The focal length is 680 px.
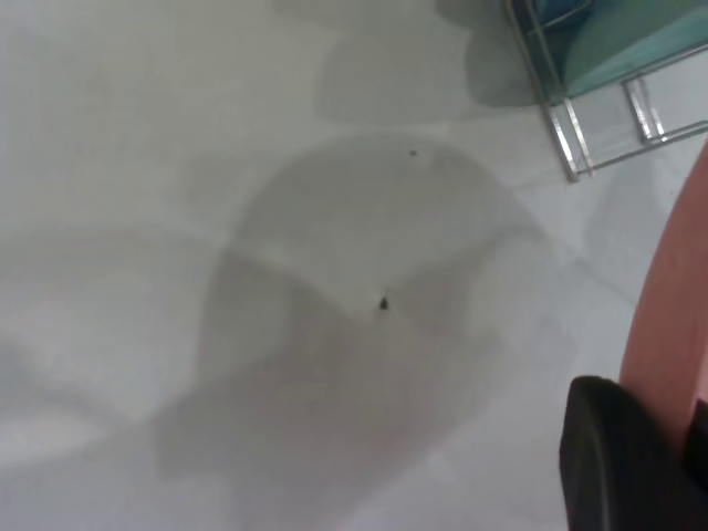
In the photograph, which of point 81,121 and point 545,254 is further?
point 545,254

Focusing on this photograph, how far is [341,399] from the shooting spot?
23.9 cm

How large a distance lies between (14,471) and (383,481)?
0.123m

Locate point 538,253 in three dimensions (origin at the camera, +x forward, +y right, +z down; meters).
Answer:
(0.323, 0.084, -0.009)

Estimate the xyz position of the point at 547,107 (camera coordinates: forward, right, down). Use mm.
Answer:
(343, 93, -83)

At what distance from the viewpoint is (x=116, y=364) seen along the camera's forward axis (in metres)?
0.191

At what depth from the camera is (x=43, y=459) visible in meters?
0.176

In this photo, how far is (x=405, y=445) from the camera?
255 millimetres

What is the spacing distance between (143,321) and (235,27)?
0.343 ft

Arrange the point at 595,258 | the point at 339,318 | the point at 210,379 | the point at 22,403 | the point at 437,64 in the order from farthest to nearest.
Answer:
the point at 595,258 > the point at 437,64 > the point at 339,318 > the point at 210,379 > the point at 22,403

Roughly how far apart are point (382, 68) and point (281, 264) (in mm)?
97

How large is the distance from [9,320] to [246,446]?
78 millimetres

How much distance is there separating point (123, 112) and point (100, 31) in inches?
0.95

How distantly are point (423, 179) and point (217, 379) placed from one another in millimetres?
122

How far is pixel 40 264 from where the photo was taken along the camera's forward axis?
180mm

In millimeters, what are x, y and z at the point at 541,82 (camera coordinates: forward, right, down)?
(344, 91, -97)

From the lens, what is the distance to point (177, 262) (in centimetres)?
20.6

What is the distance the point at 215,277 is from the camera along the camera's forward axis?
21.3cm

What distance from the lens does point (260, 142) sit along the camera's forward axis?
23.1cm

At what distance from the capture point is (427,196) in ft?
0.918

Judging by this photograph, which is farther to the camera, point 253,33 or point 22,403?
point 253,33

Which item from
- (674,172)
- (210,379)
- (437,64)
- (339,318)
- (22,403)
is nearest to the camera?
(22,403)

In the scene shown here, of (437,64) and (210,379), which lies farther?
(437,64)
